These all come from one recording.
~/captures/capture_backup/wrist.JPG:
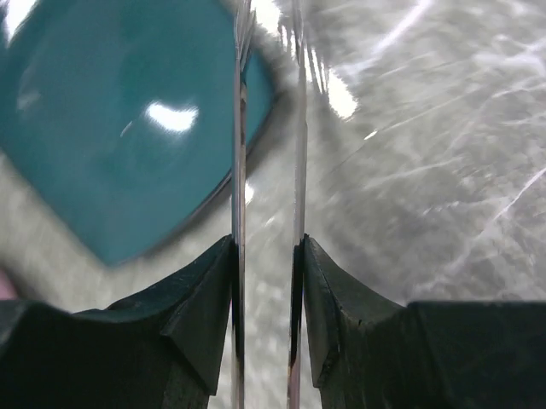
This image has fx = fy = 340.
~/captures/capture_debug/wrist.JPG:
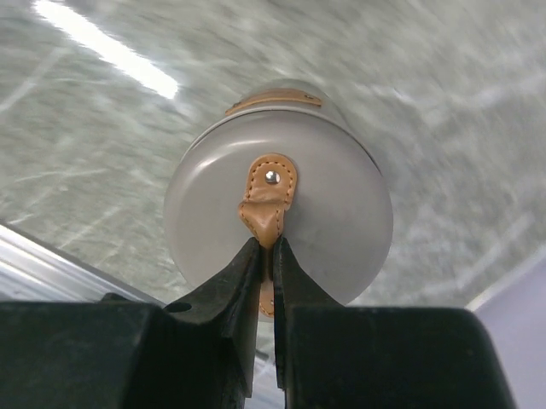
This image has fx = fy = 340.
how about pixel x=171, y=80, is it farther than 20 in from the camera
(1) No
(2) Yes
1
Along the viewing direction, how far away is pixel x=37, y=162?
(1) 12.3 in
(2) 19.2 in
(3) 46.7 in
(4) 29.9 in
1
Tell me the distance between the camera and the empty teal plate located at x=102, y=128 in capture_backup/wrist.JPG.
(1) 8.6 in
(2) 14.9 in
1
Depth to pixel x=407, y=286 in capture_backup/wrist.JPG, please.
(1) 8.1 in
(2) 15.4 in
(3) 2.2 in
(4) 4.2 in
1
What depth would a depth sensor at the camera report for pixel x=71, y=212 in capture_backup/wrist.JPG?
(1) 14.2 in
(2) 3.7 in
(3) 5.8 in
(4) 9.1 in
4
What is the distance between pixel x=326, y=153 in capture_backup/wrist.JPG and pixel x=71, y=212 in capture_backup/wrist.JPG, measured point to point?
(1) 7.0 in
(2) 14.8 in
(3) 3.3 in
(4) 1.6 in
1
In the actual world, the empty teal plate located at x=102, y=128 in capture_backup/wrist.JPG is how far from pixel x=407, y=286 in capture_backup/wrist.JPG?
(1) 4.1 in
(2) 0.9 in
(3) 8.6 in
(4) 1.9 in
3
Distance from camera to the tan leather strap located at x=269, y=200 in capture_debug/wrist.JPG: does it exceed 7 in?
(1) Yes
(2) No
2
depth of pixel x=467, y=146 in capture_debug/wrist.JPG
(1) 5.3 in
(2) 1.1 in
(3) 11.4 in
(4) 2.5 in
3
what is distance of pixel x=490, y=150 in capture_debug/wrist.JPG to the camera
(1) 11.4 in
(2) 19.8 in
1
